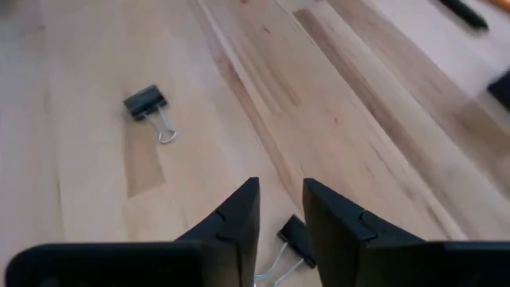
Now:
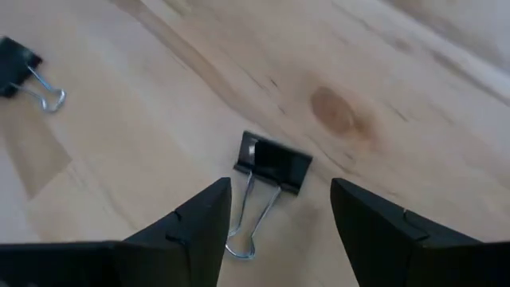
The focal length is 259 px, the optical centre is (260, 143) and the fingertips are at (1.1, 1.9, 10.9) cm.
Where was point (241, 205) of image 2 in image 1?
[273, 261]
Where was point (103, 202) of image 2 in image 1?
[178, 220]
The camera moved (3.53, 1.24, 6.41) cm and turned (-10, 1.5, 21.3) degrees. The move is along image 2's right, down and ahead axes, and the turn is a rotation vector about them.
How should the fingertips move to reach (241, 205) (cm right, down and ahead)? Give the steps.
In image 1: (273, 261)
Lens distortion: small
Without the rotation = (273, 261) rotated by (10, -1.5, -21.3) degrees = (297, 200)
Parallax in x = 297 - 241 = 56 px
Pixels from centre = 297 - 260 = 37 px
Depth = (focal length * move right - pixels from centre * move ahead) / parallax = (259 * 3.53 - 37 * 6.41) / 56 = (914.27 - 237.17) / 56 = 677.1 / 56 = 12.1 cm
Right of the camera = (x - centre x) * depth / focal length = (241 - 260) * 12.1 / 259 = -0.9 cm
Down from the camera = (y - centre y) * depth / focal length = (205 - 143) * 12.1 / 259 = 2.9 cm
Offset = (right, down, depth) - fingertips = (-0.9, 2.9, 12.1) - (1.1, 1.9, 10.9) = (-2.0, 1.0, 1.2) cm
If I closed now, would that point be between the fingertips? maybe
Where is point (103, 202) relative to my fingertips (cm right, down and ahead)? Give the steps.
In image 1: (178, 220)
Lens distortion: small
Without the rotation = (178, 220) rotated by (10, -1.5, -21.3) degrees = (199, 199)
Parallax in x = 199 - 103 = 96 px
Pixels from centre = 199 - 260 = -61 px
Depth = (focal length * move right - pixels from centre * move ahead) / parallax = (259 * 3.53 - (-61) * 6.41) / 96 = (914.27 - (-391.01)) / 96 = 1305.28 / 96 = 13.6 cm
Right of the camera = (x - centre x) * depth / focal length = (103 - 260) * 13.6 / 259 = -8.2 cm
Down from the camera = (y - centre y) * depth / focal length = (202 - 143) * 13.6 / 259 = 3.1 cm
Offset = (right, down, depth) - fingertips = (-8.2, 3.1, 13.6) - (1.1, 1.9, 10.9) = (-9.3, 1.2, 2.7) cm
If I closed now, would that point be between the fingertips? no
